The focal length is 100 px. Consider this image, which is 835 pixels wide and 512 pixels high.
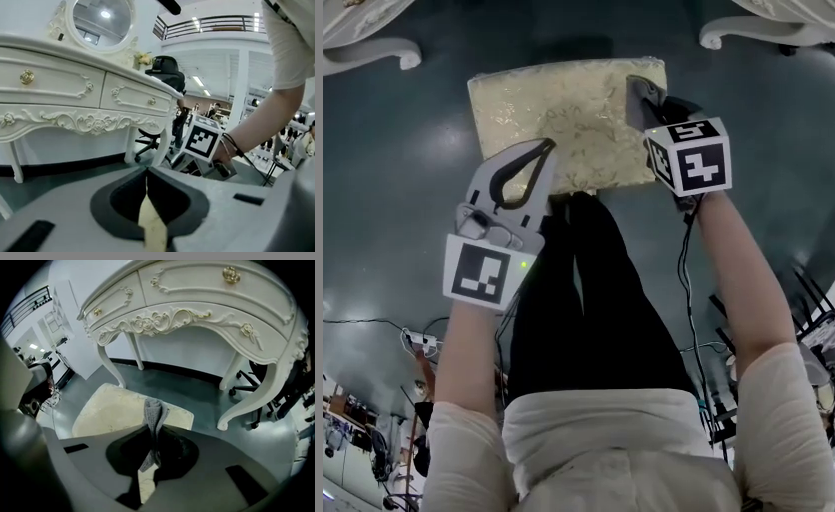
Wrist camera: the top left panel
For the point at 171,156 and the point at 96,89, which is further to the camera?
the point at 171,156

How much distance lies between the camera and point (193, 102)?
5768 mm

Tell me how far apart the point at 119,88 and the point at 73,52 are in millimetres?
176

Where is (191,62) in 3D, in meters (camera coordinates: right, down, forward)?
(1.346, -2.415, 3.265)

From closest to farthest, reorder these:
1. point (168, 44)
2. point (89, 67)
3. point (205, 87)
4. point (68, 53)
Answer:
point (68, 53), point (89, 67), point (168, 44), point (205, 87)

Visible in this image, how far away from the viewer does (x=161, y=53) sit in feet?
9.246

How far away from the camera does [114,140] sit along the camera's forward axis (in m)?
0.836

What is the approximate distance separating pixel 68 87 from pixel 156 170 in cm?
27.9

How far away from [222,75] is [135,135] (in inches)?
169.21

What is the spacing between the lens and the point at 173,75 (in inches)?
31.28

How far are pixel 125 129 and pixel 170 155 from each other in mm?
818

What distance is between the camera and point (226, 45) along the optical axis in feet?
5.312

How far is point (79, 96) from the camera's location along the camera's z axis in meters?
0.213

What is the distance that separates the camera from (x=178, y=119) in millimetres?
1166

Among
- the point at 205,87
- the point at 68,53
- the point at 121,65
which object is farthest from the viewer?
the point at 205,87

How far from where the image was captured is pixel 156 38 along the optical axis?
2.502 meters

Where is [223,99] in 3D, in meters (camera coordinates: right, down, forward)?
(3.716, -1.419, 4.899)

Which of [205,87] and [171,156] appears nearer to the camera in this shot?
[171,156]

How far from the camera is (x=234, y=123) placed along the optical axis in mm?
1748

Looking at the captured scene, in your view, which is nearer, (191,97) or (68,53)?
(68,53)

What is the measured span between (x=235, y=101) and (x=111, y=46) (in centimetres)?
227.7

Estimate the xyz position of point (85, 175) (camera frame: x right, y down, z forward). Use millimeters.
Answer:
(-568, 414, 630)

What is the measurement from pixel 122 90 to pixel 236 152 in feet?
1.227
